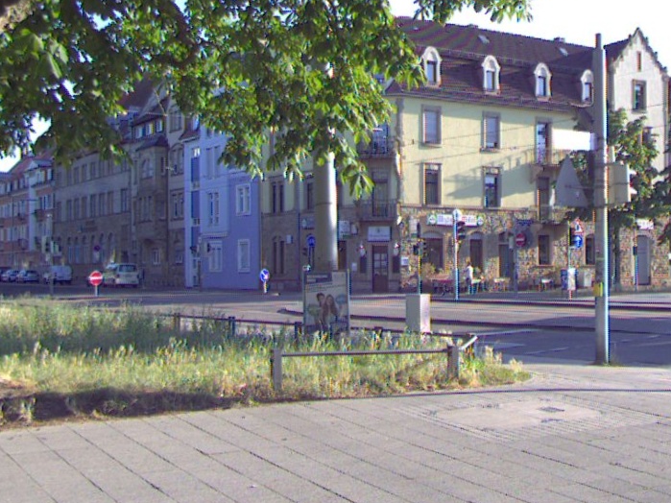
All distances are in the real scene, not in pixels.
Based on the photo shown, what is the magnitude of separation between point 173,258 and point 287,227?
19799 mm

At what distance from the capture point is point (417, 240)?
176ft

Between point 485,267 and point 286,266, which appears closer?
point 485,267

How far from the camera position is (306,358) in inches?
415

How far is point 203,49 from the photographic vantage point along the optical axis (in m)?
12.4

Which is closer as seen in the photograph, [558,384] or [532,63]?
[558,384]

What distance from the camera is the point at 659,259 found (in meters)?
66.4

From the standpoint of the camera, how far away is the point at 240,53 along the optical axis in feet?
38.9

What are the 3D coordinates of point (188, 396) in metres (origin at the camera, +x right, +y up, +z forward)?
(-1.29, -1.24, 8.42)

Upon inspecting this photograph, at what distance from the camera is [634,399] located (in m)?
8.75

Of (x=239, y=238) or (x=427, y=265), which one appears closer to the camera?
(x=427, y=265)

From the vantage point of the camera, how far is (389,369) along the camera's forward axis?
32.9 ft

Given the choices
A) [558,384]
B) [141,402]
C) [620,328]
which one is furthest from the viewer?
[620,328]

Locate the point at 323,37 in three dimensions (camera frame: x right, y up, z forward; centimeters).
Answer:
(-14, 228, 1051)

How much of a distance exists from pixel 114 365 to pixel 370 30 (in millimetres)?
4292

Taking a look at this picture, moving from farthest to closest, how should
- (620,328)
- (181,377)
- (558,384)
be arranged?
(620,328)
(558,384)
(181,377)

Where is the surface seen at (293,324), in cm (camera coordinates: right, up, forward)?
(-59, -102, 1369)

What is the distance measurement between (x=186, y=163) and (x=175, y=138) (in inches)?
141

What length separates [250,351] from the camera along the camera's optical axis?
11.9m

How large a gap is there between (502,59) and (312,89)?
52.7 metres

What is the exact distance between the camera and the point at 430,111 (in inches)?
2244

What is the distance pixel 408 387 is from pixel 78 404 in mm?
3078

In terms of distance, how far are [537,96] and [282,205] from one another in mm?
18093
